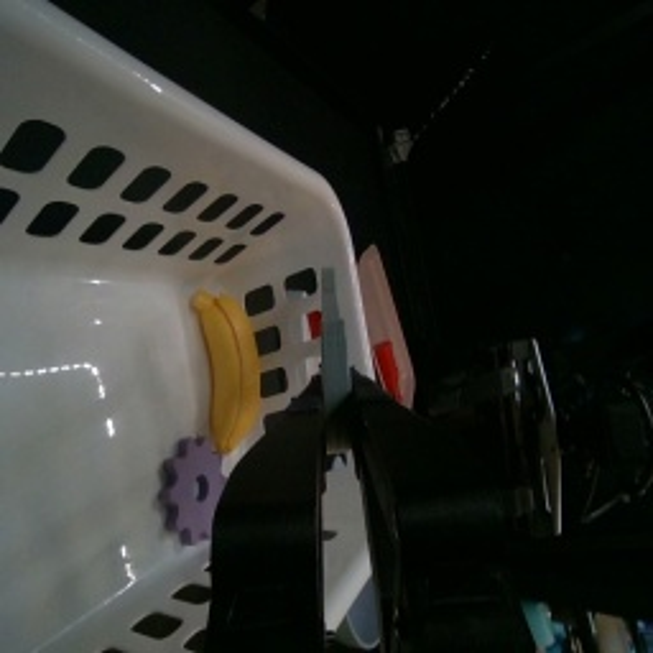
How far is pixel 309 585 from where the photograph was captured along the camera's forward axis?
0.229 ft

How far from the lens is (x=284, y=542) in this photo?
0.070 metres

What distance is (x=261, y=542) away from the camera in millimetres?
70

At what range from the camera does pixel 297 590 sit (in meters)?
0.069

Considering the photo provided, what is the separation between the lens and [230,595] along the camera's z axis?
6.9 cm

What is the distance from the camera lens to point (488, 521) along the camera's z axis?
7.1cm

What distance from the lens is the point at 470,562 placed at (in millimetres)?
71
